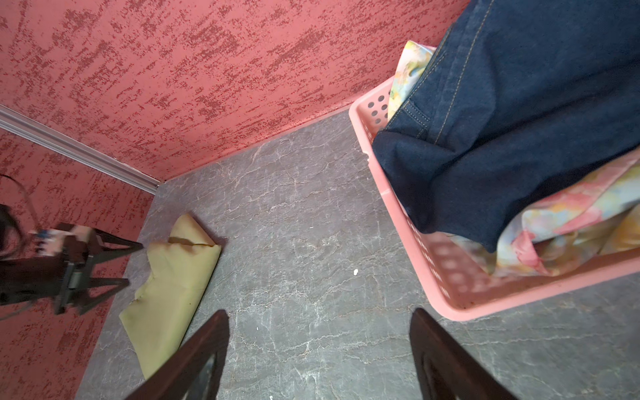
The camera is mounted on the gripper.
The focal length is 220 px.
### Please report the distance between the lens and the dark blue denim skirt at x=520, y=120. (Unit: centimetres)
21.7

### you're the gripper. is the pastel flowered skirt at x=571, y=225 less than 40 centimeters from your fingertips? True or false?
True

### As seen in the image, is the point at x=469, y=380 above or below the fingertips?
Below

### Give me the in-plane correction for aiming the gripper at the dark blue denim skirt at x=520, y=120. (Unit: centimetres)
right: 19.6 and up: 5.2

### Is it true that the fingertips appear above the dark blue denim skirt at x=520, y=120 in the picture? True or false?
False

